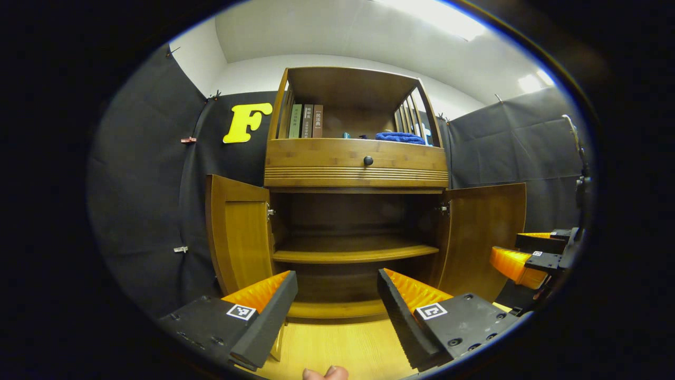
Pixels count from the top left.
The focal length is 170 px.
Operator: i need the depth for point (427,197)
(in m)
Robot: 0.550 metres.
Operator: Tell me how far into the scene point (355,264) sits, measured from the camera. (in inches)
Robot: 30.8 inches.
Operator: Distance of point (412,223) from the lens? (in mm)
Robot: 664 millimetres.
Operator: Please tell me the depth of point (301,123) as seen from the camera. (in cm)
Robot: 68.0 centimetres.
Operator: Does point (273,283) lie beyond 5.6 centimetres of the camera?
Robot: Yes.
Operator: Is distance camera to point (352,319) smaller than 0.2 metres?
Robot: No.
